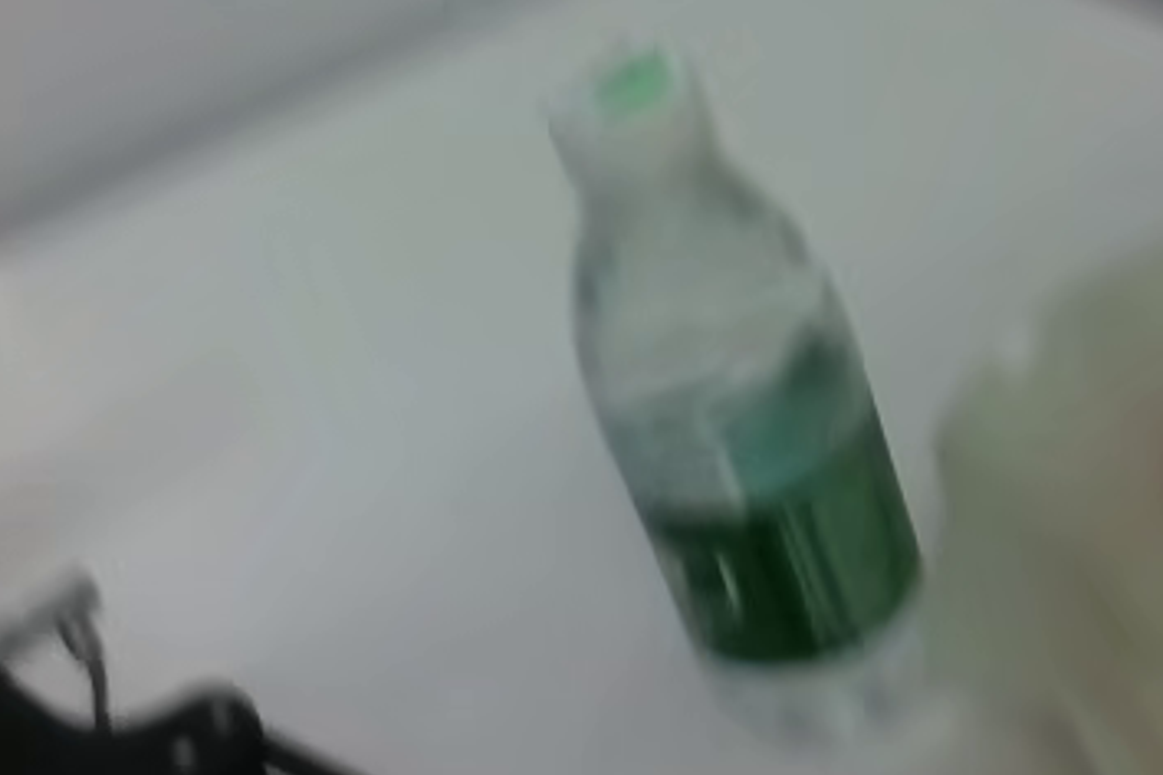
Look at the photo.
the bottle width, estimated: 58 mm
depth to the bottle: 415 mm
